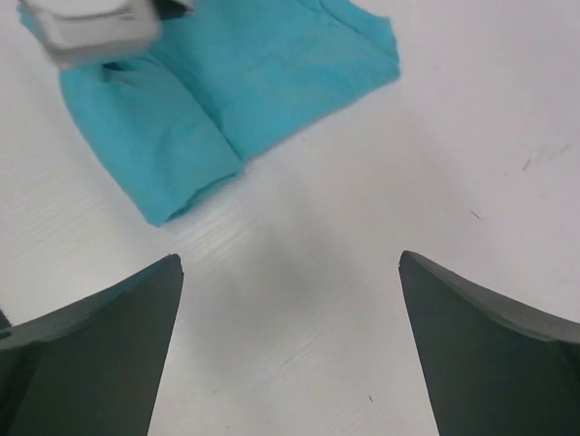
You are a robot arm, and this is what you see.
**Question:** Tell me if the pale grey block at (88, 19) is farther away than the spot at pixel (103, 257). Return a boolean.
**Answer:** False

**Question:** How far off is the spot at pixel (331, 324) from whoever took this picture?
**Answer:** 29.1 cm.

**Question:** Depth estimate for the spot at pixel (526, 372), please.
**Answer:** 6.9 cm.

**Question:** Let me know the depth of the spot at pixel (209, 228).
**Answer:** 28.7 cm.

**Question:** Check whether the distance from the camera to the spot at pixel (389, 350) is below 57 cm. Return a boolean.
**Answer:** True

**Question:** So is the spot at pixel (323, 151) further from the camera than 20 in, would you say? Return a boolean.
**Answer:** False

